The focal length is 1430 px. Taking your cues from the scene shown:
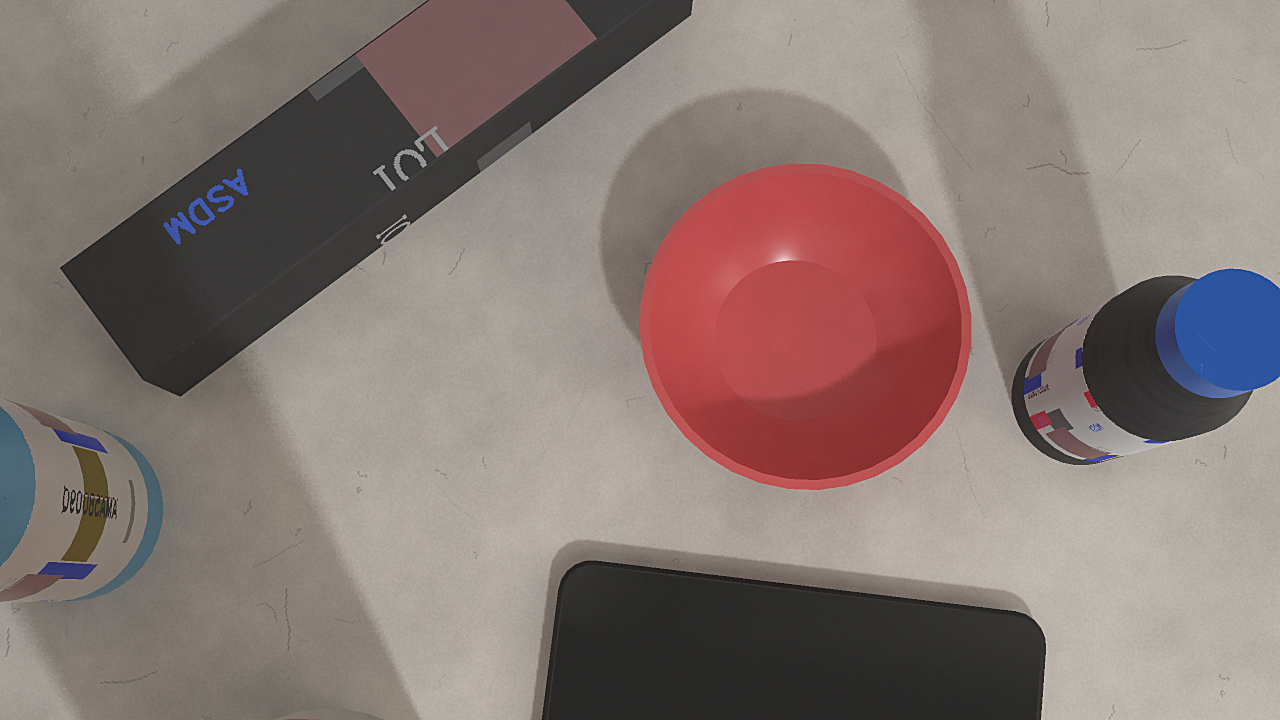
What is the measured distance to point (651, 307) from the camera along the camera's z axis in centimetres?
43.9

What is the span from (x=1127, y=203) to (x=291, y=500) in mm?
291

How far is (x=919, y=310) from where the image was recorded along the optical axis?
1.497 feet

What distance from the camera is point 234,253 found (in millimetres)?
433

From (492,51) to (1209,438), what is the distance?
26.1 centimetres

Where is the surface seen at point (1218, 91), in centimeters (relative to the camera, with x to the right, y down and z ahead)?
(19.5, -9.1, 48.4)

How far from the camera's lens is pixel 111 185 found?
47.6cm

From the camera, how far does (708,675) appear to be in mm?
443

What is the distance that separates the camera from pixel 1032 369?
1.461ft

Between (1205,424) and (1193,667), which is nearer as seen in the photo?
(1205,424)

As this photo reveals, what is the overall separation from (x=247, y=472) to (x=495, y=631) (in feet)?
0.311

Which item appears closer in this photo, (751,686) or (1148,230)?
(751,686)

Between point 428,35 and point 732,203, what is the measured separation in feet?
0.354

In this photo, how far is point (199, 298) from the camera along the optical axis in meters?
0.431

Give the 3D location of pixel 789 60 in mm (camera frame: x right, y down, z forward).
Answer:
(51, -101, 485)

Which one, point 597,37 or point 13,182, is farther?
point 13,182

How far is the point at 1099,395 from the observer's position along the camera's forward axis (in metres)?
0.387

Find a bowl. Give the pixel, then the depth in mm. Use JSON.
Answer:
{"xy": [805, 326], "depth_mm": 466}
